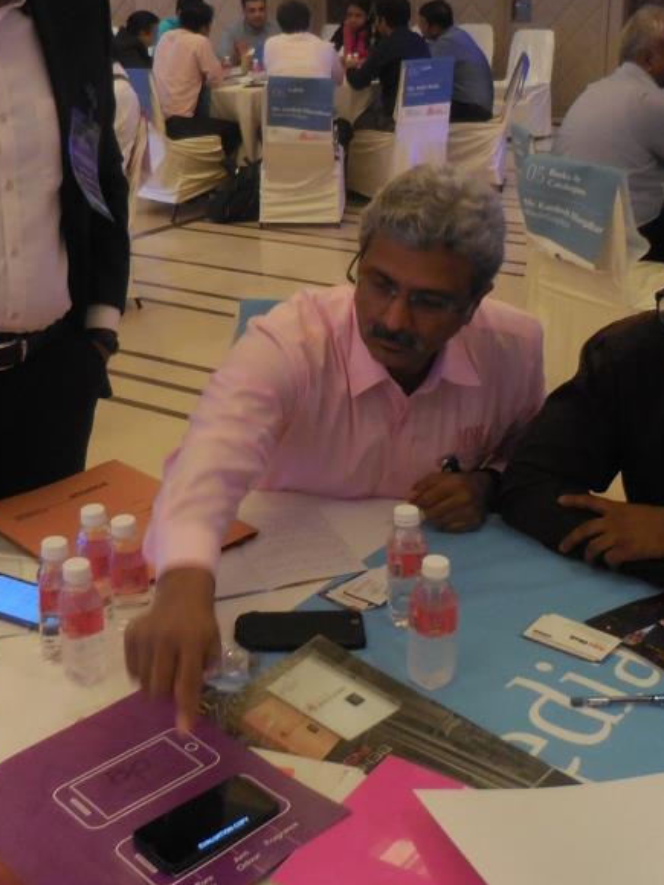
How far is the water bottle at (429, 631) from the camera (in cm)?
125.0
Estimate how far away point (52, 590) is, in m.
1.29
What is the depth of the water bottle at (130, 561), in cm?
130.7
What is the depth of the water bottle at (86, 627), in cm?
121.9
